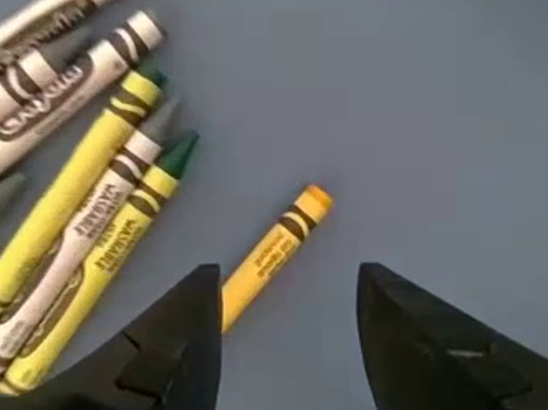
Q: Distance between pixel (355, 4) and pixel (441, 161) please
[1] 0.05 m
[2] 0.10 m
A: [1] 0.05 m
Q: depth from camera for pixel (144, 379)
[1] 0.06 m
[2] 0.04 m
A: [1] 0.06 m
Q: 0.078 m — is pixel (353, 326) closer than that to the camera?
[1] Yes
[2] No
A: [2] No
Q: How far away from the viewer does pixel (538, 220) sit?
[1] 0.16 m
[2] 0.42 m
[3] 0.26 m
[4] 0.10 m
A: [1] 0.16 m
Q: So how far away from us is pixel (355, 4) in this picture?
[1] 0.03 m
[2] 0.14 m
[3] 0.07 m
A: [2] 0.14 m
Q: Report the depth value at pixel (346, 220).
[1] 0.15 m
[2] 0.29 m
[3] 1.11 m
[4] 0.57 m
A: [1] 0.15 m
